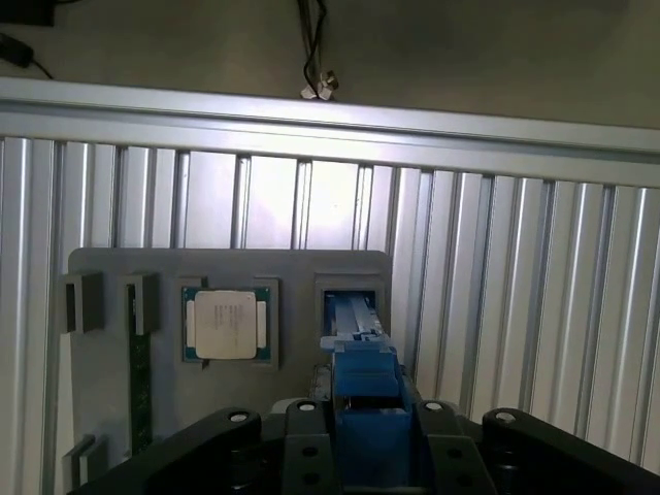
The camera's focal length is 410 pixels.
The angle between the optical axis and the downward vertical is 2 deg.
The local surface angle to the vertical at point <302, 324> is 83 deg.
